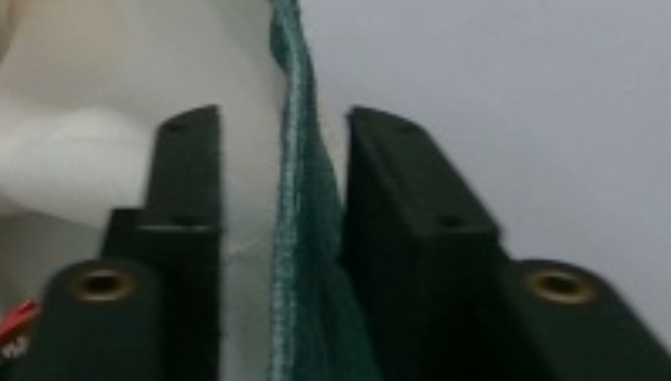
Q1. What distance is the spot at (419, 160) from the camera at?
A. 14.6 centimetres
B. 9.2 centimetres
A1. B. 9.2 centimetres

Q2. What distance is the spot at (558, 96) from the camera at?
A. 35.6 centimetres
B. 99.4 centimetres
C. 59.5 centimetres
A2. A. 35.6 centimetres

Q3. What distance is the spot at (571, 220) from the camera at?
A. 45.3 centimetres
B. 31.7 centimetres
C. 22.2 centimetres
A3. B. 31.7 centimetres

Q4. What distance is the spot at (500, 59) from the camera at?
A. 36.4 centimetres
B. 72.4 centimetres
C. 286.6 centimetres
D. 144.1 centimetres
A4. A. 36.4 centimetres

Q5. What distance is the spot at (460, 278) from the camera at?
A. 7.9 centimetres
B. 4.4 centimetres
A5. A. 7.9 centimetres

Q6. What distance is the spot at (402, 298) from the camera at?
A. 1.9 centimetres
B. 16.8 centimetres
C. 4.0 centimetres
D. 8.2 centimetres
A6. D. 8.2 centimetres

